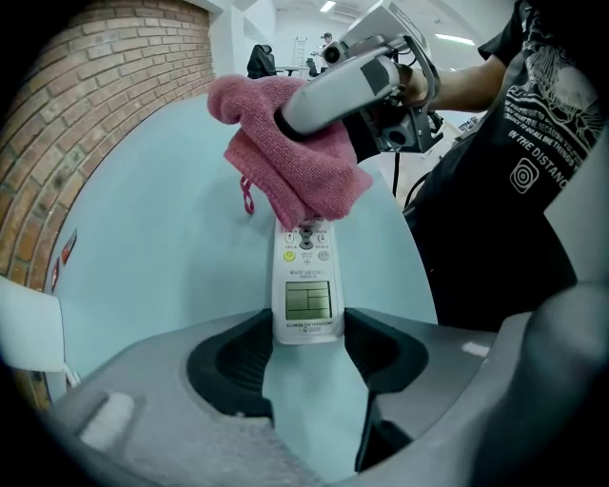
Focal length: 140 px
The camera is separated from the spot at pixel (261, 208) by 6 in.
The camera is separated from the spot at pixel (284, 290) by 4 in.
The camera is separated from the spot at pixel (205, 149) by 7 in.
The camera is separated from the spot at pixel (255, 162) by 3 in.
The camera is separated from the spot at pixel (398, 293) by 5 in.
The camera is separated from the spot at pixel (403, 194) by 51 in.
